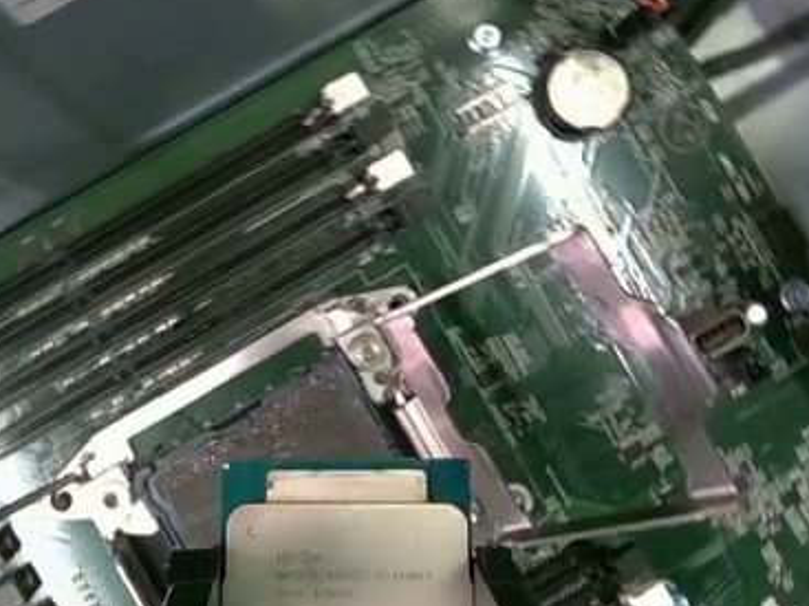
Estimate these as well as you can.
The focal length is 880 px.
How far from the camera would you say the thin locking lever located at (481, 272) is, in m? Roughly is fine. ~0.21m
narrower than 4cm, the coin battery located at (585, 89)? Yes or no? yes
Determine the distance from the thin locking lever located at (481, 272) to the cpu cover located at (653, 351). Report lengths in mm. ~47mm
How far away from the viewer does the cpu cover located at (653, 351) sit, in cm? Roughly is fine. ~21cm
